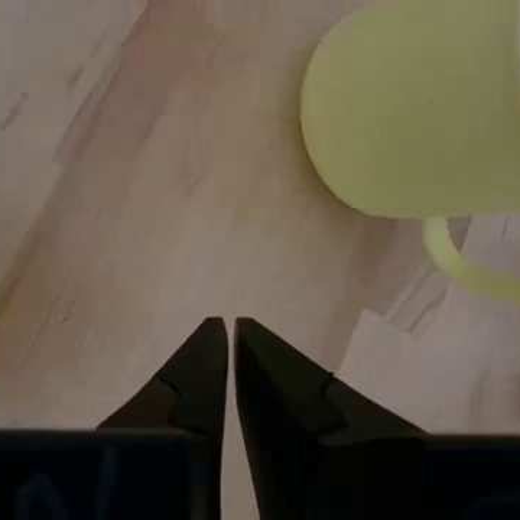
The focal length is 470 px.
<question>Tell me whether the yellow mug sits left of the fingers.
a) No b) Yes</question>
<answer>a</answer>
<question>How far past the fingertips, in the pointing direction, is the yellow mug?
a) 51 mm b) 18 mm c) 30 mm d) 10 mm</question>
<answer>c</answer>
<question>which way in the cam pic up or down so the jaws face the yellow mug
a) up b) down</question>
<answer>a</answer>
